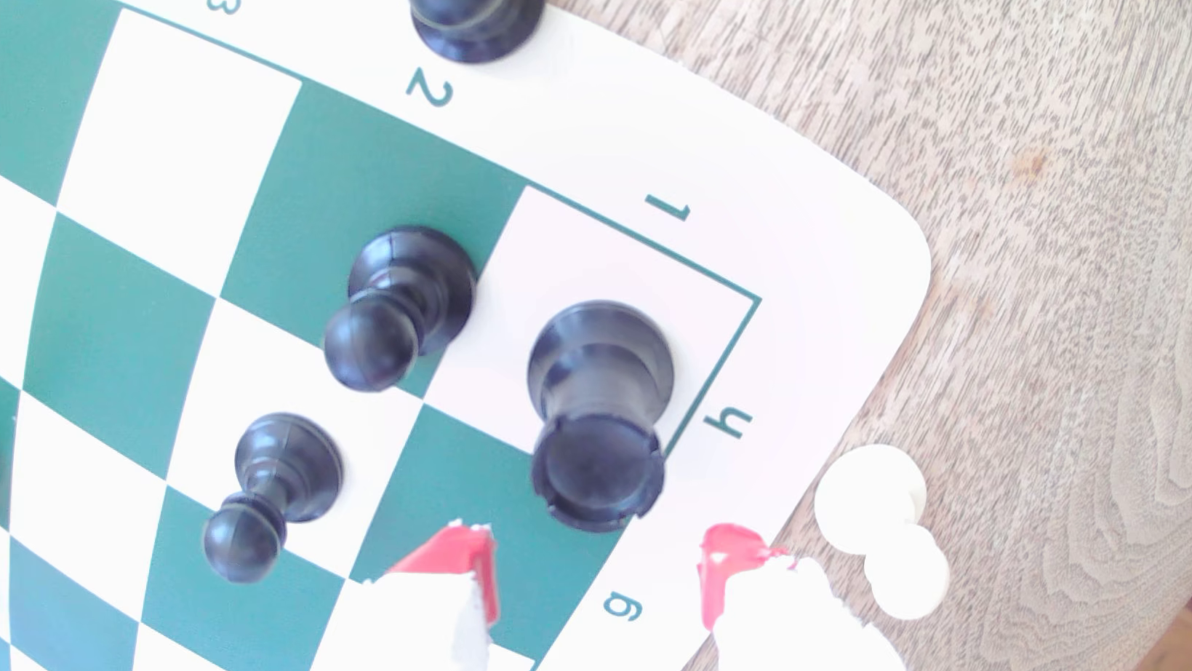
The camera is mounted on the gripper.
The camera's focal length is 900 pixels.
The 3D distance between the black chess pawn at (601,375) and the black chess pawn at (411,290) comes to 28mm.
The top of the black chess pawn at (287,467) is 30mm above the tabletop.
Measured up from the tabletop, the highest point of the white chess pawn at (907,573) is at 29mm.
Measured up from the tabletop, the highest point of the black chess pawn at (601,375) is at 36mm.
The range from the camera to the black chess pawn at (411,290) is 118mm.
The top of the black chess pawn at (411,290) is 30mm above the tabletop.
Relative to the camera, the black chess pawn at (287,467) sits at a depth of 129mm.
